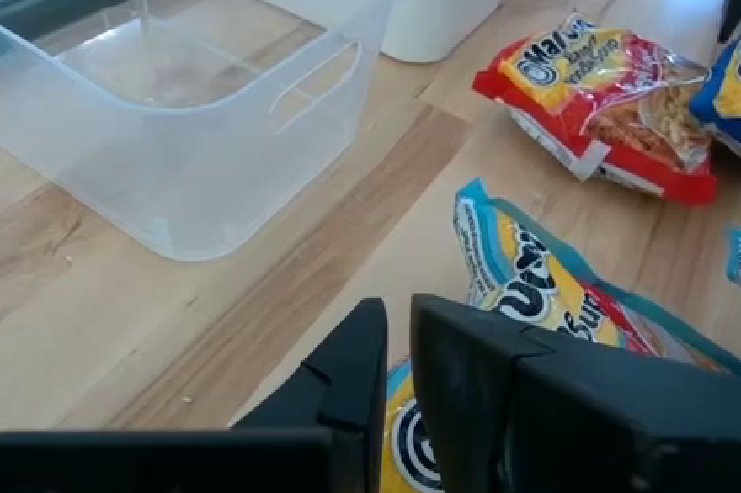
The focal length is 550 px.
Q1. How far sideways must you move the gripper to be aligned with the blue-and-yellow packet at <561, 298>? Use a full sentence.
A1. I need to move sideways to line up with the blue-and-yellow packet at <561, 298>, and the move is 5 centimetres right.

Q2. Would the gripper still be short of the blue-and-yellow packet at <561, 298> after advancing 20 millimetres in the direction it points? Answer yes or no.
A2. yes

